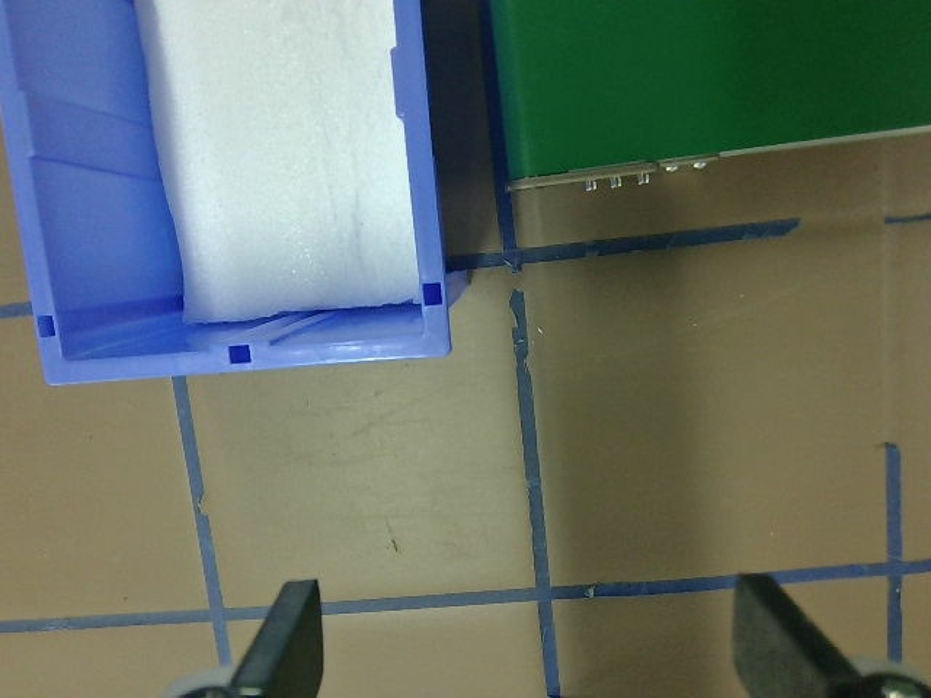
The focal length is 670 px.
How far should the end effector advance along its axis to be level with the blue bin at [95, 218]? The blue bin at [95, 218]: 21.0 cm.
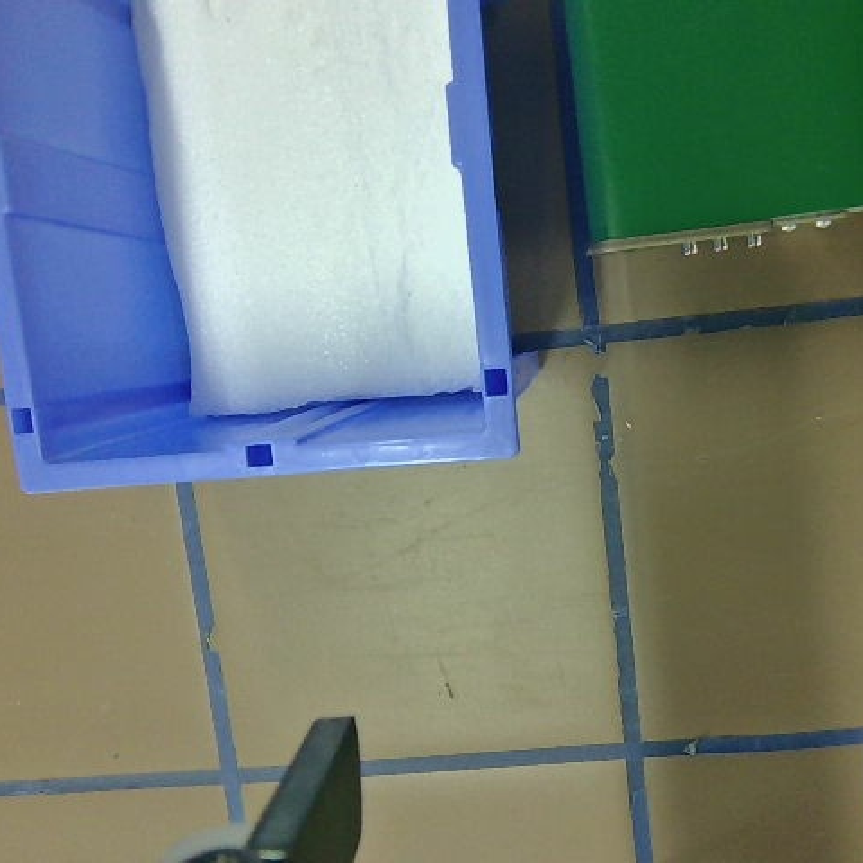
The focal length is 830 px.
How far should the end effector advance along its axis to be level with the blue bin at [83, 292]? The blue bin at [83, 292]: 21.2 cm.
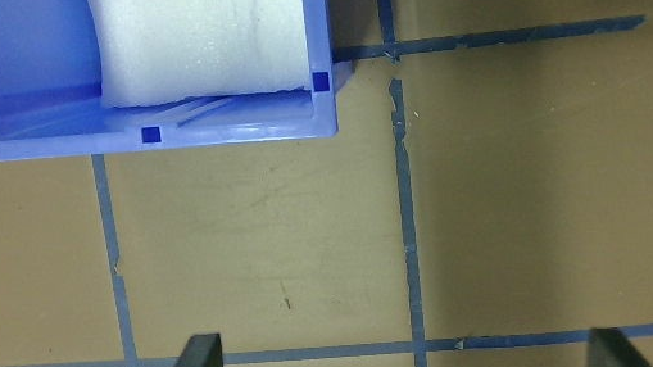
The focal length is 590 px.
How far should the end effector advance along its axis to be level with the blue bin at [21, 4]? The blue bin at [21, 4]: 21.0 cm.
